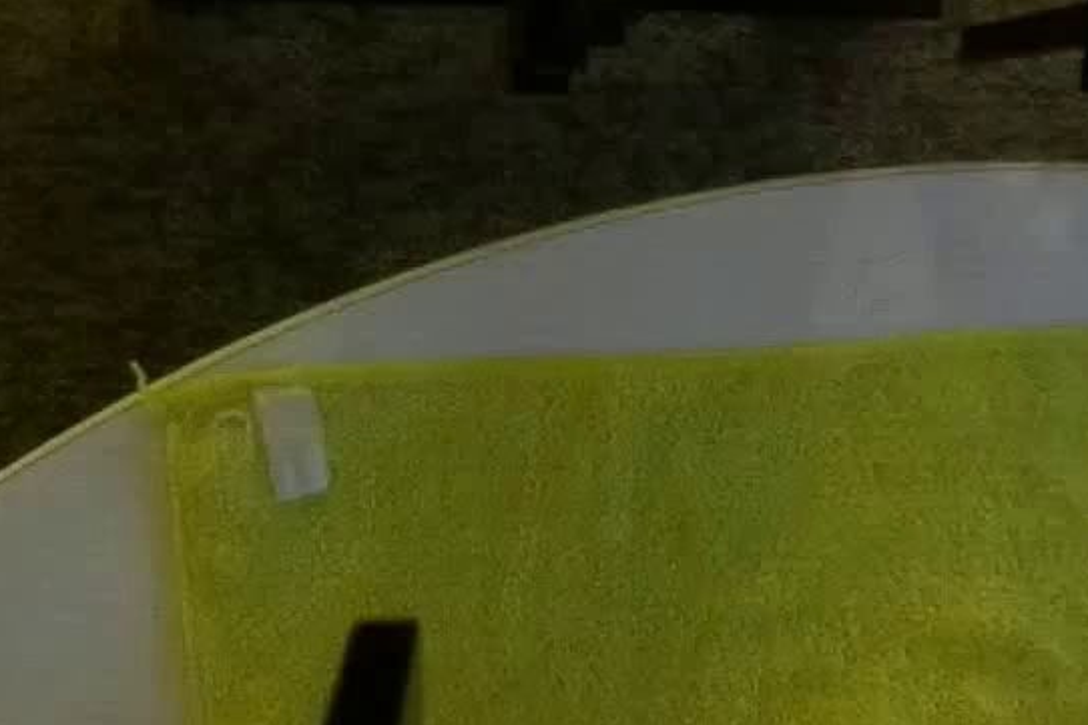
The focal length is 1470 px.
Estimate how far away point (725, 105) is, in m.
1.230
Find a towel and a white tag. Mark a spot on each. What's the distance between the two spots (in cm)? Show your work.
Towel: at (771, 567), depth ≈ 52.9 cm
White tag: at (290, 416), depth ≈ 50.0 cm
Offset in the image plane ≈ 17.6 cm
Depth offset = 52.9 - 50.0 = 2.9 cm
Straight-line distance = sqrt(offset in the image plane^2 + depth offset^2) = sqrt(17.6^2 + 2.9^2) = 17.8 cm
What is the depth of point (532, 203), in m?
1.229
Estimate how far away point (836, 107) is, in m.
1.240
